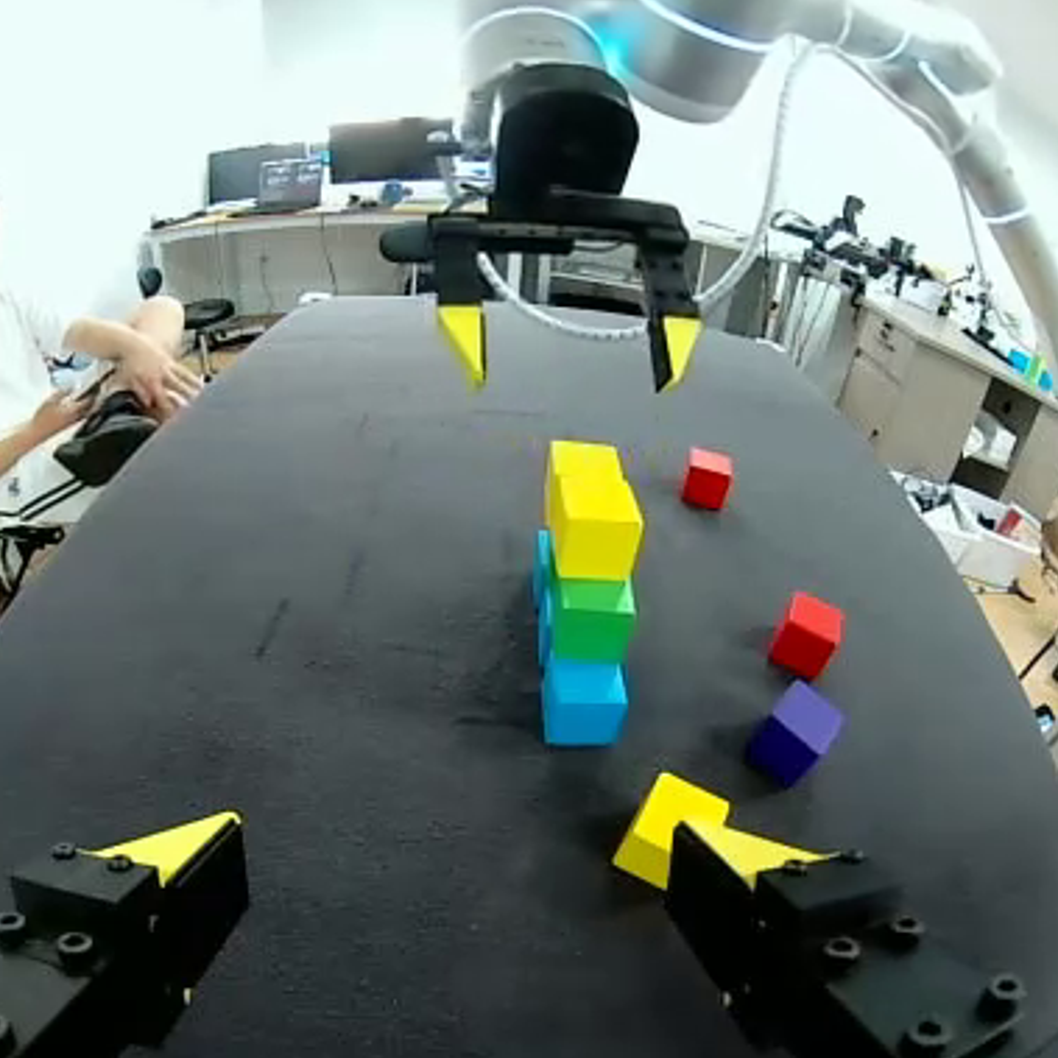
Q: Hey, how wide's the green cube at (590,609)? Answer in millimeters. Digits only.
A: 32
